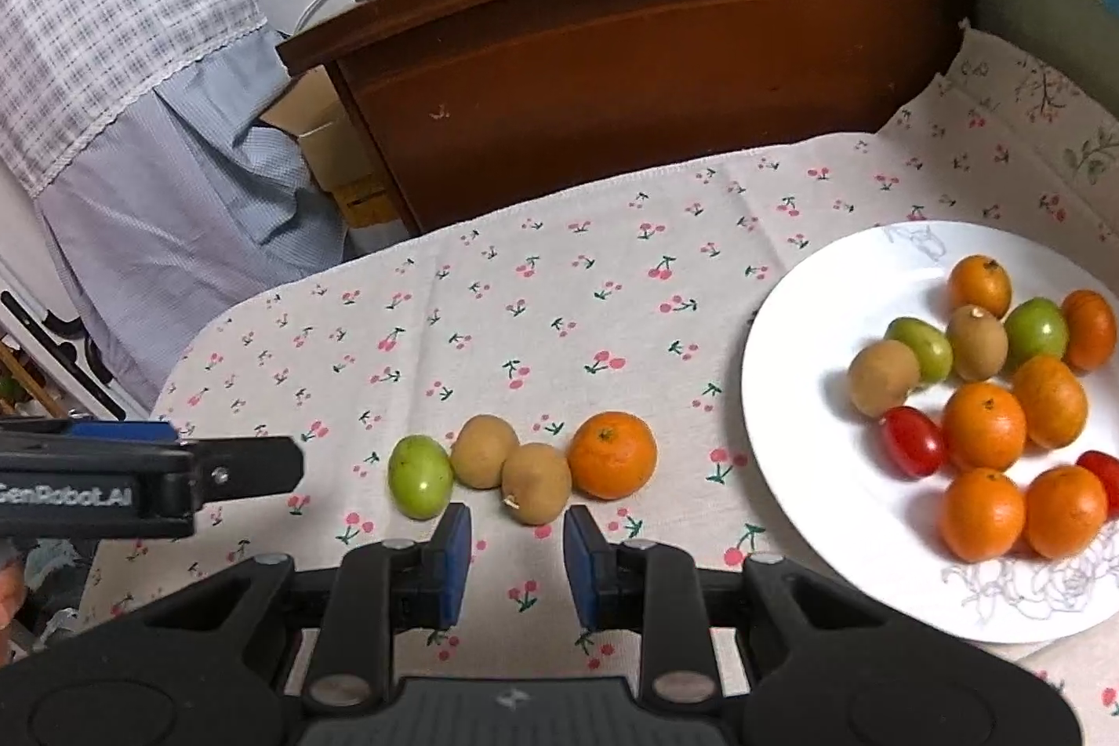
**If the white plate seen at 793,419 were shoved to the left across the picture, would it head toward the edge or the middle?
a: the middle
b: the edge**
a: the middle

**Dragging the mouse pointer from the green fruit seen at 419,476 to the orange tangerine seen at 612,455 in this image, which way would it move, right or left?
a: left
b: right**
b: right

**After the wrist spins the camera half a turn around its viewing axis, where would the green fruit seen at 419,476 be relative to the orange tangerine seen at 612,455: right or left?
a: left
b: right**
b: right

